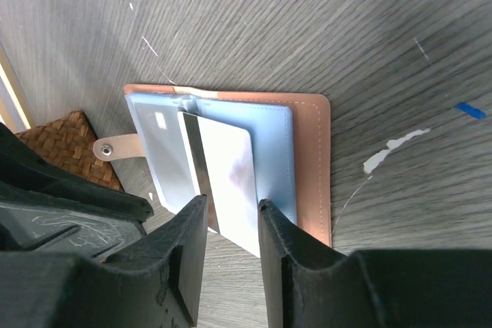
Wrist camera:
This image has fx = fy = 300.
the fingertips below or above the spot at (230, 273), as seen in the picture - above
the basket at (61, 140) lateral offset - 17.6 cm left
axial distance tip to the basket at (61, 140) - 13.1 cm
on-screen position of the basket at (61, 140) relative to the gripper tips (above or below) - above
